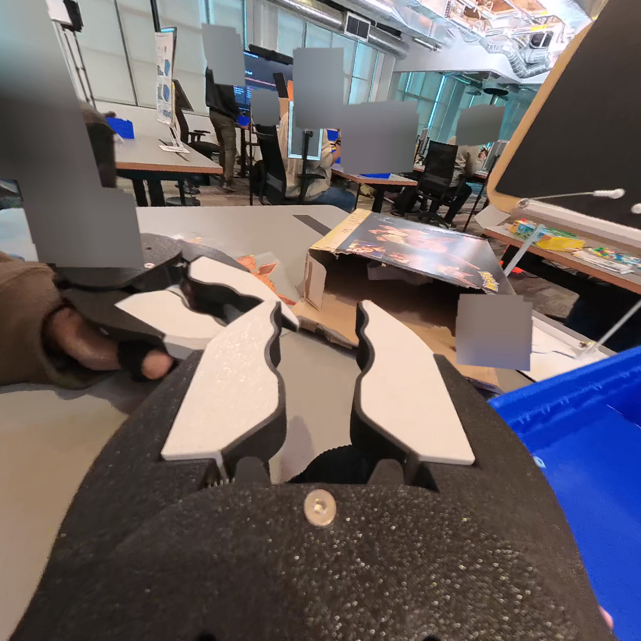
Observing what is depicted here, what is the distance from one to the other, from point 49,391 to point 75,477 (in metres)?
0.09

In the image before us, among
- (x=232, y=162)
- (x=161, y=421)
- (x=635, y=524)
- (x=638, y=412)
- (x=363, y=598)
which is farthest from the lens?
(x=232, y=162)

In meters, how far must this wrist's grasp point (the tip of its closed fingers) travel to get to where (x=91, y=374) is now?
0.22

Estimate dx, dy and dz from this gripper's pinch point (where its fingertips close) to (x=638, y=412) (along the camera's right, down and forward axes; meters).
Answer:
(0.334, 0.105, 0.138)

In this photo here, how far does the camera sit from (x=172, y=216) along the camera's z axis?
58.9 centimetres

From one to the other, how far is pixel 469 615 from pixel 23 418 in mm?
298

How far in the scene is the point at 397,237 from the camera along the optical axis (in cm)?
43.8

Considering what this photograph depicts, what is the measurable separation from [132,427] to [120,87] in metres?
7.42

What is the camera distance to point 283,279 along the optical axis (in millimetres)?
397

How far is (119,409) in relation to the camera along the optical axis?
22.0 centimetres

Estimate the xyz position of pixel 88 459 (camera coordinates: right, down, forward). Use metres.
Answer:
(-0.162, 0.097, 0.188)

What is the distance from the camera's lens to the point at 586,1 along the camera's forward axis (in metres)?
3.27

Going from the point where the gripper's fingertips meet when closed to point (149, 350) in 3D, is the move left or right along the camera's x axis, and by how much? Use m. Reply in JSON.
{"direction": "left", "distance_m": 0.099}

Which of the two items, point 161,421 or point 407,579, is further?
point 161,421

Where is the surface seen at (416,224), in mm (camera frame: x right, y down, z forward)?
(189, -190, 532)

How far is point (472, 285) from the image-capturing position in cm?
32.4

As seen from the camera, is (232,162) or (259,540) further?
(232,162)

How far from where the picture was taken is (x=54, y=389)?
227mm

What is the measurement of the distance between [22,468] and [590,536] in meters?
0.39

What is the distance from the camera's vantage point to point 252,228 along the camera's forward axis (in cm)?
59.8

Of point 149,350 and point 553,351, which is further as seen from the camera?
point 553,351

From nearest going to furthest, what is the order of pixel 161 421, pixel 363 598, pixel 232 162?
pixel 363 598, pixel 161 421, pixel 232 162

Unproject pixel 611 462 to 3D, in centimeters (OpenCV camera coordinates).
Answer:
(26.3, 12.8, 24.3)

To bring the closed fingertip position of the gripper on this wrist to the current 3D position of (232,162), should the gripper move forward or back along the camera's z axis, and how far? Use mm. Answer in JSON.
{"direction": "forward", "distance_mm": 3928}

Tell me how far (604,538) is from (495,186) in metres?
0.43

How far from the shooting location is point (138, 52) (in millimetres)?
4808

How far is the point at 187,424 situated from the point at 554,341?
0.49 m
